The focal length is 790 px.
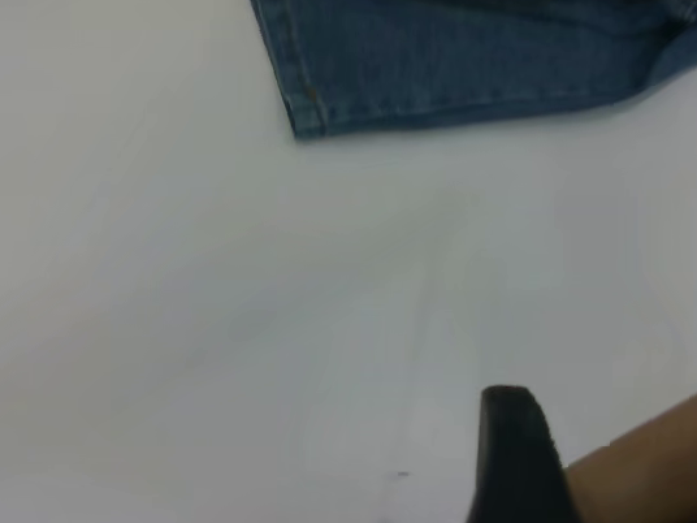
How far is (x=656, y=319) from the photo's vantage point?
16.58 inches

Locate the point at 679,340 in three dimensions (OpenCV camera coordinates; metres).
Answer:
(0.174, 0.042, 0.418)

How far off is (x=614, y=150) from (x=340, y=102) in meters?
0.158

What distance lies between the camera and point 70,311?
1.421 feet

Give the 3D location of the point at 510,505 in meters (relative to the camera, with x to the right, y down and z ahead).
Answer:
(0.018, 0.028, 0.090)

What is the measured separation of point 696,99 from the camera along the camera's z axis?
45.9cm

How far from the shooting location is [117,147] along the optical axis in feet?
1.524

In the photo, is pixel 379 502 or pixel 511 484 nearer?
pixel 511 484

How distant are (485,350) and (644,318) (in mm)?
87

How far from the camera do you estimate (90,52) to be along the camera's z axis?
0.488 m

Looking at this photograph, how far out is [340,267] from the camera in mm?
433

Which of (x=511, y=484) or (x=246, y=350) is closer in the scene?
(x=511, y=484)

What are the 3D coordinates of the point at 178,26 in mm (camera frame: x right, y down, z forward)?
(-103, -142, 490)

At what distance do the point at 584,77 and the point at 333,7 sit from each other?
0.497 ft

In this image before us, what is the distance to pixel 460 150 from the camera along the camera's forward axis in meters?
0.453

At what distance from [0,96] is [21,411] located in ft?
0.621

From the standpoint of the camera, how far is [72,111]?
1.557ft

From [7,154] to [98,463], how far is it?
0.617 ft

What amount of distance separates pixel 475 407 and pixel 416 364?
1.45 inches

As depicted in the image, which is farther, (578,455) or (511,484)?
(578,455)

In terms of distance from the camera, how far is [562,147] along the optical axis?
45.2 cm
